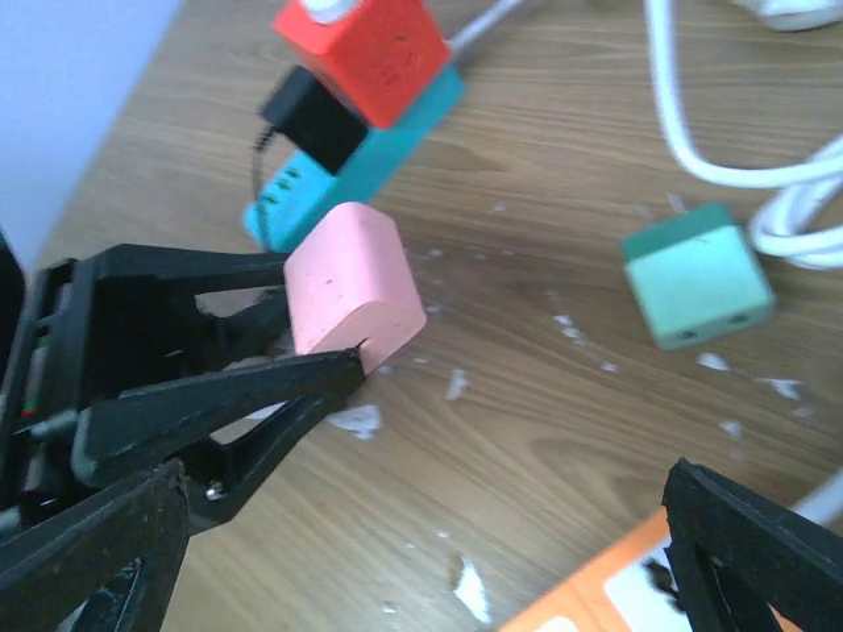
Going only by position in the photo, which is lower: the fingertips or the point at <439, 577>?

the point at <439, 577>

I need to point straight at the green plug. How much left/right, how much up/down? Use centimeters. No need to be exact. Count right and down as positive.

10, 0

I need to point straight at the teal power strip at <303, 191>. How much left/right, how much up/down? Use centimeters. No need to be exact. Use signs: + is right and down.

-7, 0

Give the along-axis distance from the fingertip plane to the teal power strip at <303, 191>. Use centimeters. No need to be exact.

24

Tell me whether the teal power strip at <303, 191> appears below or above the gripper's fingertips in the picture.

above

